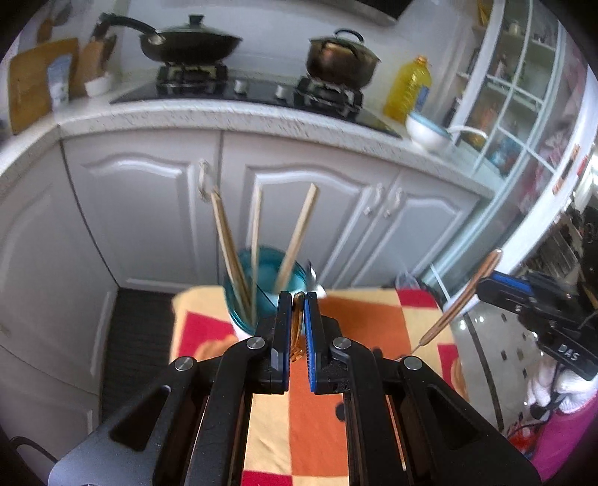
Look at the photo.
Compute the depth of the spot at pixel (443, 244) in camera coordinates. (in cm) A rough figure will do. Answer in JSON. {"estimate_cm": 83}
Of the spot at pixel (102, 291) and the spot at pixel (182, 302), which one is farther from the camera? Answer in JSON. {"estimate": "spot at pixel (102, 291)"}
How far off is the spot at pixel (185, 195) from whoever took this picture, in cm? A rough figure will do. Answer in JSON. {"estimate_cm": 51}
